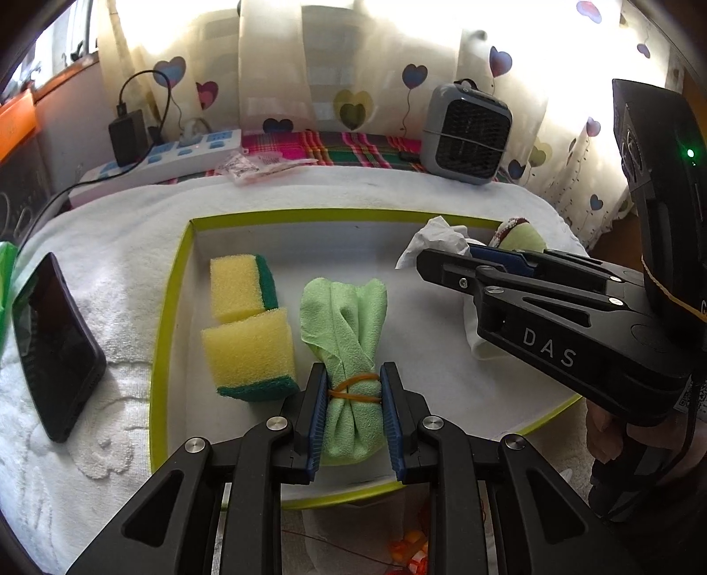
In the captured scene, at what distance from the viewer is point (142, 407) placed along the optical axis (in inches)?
4.13

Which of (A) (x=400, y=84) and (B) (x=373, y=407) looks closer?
(B) (x=373, y=407)

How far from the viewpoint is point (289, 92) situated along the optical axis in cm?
28.7

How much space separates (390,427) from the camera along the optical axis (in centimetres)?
8.6

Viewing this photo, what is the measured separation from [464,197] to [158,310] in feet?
1.05

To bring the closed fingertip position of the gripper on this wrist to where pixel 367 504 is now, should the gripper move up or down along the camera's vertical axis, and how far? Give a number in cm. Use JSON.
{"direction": "down", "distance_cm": 5.7}

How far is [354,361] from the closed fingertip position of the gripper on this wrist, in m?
0.02

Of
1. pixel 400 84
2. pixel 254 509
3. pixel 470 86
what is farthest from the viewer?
pixel 400 84

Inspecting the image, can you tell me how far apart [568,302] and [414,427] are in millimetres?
75

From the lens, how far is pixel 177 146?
253 millimetres

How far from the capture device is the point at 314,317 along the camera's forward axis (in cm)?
12.9

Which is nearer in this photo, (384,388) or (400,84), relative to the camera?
(384,388)

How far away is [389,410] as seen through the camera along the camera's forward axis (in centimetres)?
9.0

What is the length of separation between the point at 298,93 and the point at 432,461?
0.41 meters

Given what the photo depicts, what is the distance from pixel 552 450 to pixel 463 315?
115 millimetres

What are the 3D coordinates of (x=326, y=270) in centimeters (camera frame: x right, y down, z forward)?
(-1.7, -1.9, 17.1)

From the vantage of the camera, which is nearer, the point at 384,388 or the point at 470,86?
the point at 384,388

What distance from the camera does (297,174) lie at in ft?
0.83

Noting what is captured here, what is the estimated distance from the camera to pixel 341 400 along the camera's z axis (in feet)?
0.35

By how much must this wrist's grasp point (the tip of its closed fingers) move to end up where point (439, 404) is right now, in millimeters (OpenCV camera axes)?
(46, 20, 1)

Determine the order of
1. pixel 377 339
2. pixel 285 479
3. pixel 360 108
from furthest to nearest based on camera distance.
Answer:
pixel 360 108 > pixel 377 339 > pixel 285 479

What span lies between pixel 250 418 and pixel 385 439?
0.06 meters

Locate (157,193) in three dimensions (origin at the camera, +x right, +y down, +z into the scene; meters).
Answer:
(-0.199, -0.110, 0.210)

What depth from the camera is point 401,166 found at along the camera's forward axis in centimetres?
33.0

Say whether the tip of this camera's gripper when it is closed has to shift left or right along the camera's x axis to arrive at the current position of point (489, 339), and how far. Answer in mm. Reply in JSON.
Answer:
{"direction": "right", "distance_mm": 50}

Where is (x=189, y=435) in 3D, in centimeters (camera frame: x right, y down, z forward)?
(-7.6, 6.3, 9.9)

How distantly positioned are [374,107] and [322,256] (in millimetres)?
322
